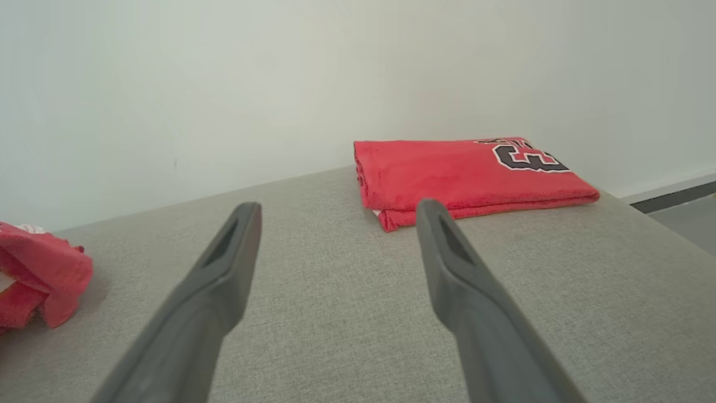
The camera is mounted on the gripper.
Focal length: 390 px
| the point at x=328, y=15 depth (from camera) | 0.561 m |
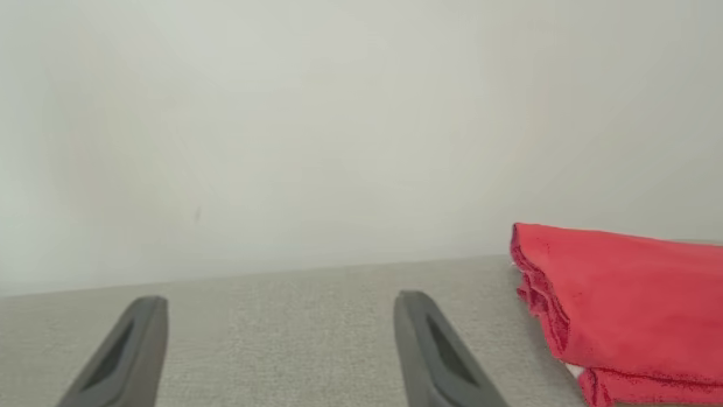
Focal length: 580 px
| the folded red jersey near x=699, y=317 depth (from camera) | 0.305 m |
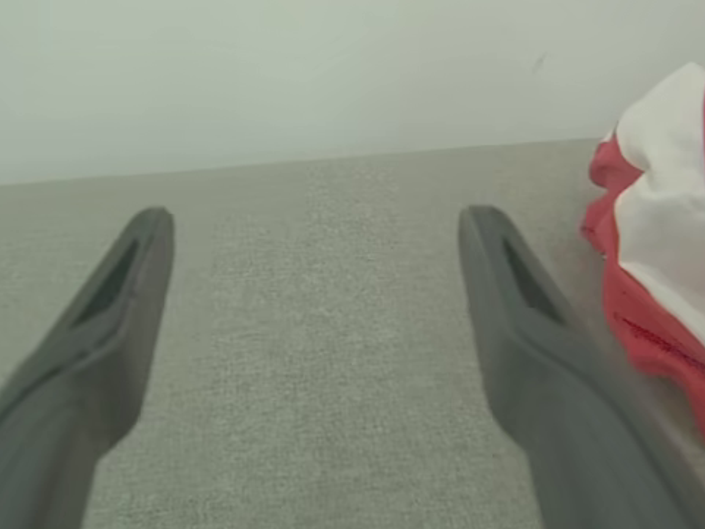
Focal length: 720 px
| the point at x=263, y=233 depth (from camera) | 0.369 m |
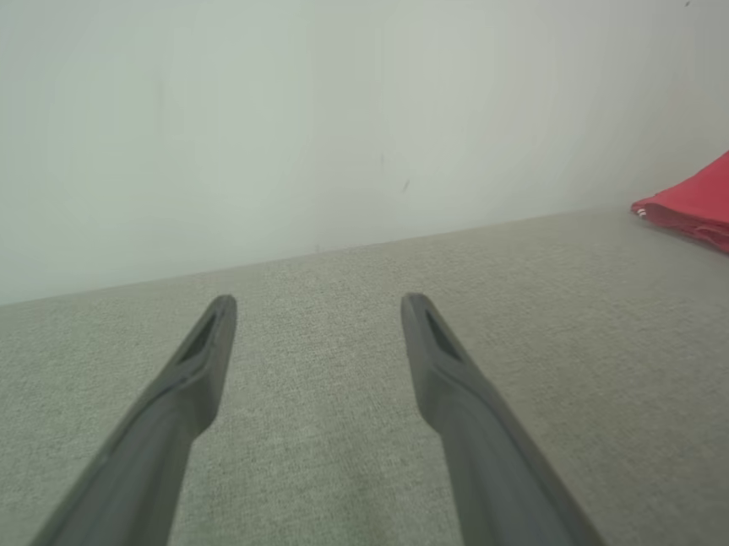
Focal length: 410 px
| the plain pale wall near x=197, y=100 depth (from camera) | 0.399 m |
